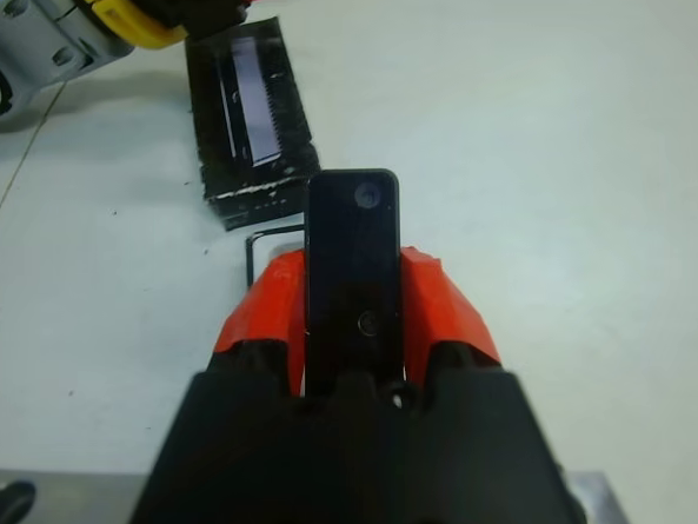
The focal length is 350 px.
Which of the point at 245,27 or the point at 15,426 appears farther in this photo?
the point at 245,27

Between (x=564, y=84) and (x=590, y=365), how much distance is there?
163 mm

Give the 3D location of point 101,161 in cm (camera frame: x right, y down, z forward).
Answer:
(-13.9, -5.6, 20.2)

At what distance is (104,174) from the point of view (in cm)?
19.8

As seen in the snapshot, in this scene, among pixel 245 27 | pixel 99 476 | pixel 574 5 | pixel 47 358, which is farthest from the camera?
pixel 574 5

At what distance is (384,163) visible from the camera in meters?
0.191

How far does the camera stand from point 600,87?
20.8 cm

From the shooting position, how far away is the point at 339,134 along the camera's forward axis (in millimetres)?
202

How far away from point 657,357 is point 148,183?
0.256 m

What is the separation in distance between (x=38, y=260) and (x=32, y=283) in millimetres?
12

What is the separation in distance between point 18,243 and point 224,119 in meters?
0.126

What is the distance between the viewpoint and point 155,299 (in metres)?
0.164

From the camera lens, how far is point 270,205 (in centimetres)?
16.8

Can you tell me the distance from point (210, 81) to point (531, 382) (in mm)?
207

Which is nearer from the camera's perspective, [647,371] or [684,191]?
[647,371]

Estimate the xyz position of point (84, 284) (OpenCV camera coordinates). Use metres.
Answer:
(-0.128, 0.011, 0.169)

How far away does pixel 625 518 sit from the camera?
0.386 feet

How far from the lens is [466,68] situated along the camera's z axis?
219 millimetres

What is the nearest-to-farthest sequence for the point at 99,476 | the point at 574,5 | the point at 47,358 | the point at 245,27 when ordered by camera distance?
the point at 99,476 < the point at 47,358 < the point at 245,27 < the point at 574,5

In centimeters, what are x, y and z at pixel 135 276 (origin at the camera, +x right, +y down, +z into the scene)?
(-10.3, 0.7, 17.0)

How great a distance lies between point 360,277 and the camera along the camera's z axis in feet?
0.357

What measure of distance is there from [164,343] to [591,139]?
0.238 m

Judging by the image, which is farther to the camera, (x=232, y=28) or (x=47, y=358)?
(x=232, y=28)
